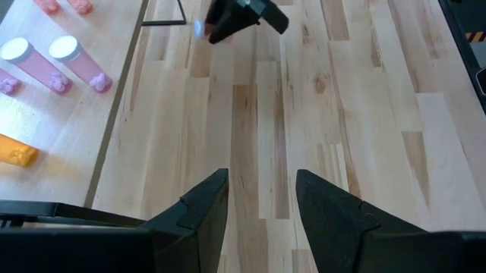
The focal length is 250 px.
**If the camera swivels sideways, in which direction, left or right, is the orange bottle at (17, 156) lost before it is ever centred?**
right

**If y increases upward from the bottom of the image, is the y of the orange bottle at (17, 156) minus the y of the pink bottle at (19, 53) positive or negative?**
negative

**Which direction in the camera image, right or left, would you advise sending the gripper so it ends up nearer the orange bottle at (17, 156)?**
left

